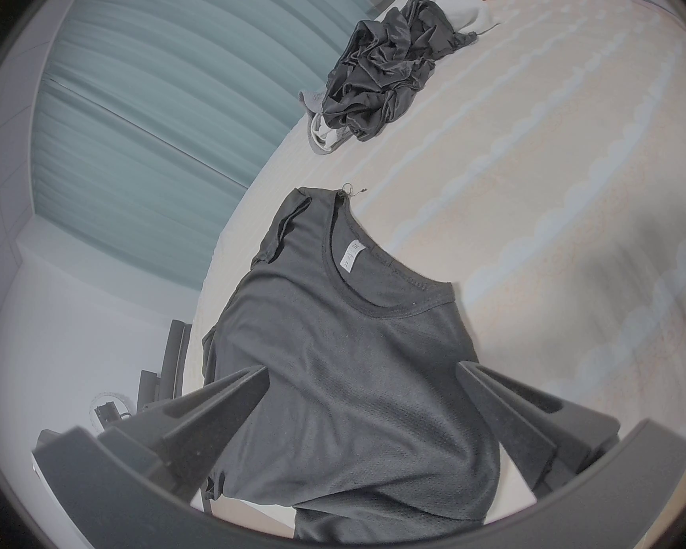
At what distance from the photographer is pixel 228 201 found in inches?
62.51

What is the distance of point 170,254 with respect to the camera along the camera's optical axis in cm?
187.3

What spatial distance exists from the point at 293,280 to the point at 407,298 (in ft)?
0.56

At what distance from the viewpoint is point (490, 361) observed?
0.302 ft

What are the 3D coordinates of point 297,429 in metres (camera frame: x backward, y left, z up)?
(-0.178, 0.048, -0.158)

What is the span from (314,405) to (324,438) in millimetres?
32

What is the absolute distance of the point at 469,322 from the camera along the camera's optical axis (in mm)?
109

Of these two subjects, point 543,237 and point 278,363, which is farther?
point 278,363

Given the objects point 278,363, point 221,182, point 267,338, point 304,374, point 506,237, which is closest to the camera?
point 506,237

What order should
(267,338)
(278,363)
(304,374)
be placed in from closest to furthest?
(304,374) < (278,363) < (267,338)

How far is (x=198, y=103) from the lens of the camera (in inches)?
37.50

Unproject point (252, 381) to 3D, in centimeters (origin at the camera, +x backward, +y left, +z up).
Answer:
(-8.1, 4.0, -4.7)

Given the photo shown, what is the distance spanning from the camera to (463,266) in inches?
4.81

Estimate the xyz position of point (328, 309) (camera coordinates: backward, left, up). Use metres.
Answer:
(-0.205, 0.014, -0.035)

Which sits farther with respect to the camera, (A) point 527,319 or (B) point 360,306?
(B) point 360,306

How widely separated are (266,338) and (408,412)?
0.748ft

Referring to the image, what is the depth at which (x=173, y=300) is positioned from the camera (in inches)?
82.37

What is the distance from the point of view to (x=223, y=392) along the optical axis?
2.60 inches

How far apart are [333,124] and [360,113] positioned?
0.05 metres

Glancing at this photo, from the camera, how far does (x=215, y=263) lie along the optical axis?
3.334 feet

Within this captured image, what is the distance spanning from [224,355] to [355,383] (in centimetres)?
37.6

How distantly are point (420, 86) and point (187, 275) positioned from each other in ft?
9.17

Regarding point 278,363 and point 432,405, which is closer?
point 432,405
